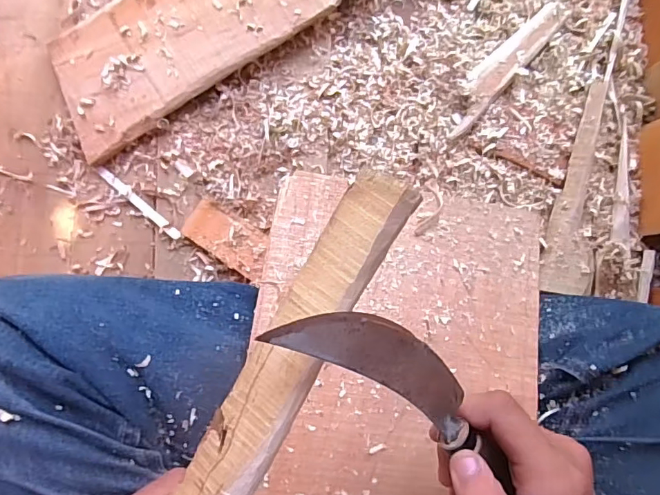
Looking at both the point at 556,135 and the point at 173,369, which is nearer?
the point at 173,369

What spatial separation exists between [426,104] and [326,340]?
0.406m

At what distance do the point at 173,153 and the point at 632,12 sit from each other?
1.678ft

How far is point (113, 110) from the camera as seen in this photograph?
500mm

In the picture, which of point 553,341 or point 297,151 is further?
point 297,151

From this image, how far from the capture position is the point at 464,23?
0.522 meters

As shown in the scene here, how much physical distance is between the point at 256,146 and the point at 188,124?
7.4 centimetres

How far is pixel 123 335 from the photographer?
0.289 m

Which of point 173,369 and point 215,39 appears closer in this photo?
point 173,369

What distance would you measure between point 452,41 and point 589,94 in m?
0.152

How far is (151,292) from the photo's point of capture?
33.1 centimetres

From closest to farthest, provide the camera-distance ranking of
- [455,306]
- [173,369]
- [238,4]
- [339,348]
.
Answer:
[339,348]
[173,369]
[455,306]
[238,4]

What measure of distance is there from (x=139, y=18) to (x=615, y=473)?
1.844ft

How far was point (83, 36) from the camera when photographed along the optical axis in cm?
50.4

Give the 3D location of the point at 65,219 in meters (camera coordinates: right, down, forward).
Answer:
(-0.269, -0.028, 0.513)

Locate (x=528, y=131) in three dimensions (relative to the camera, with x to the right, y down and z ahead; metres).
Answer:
(0.209, -0.122, 0.503)

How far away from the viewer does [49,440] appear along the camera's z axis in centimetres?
25.9

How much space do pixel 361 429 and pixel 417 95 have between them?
357mm

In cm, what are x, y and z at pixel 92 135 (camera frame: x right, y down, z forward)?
(-23.4, -11.0, 50.2)

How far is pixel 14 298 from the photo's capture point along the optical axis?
27.7cm

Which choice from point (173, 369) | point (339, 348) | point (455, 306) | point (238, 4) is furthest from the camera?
point (238, 4)

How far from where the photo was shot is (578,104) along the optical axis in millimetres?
503

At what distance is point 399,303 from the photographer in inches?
13.00
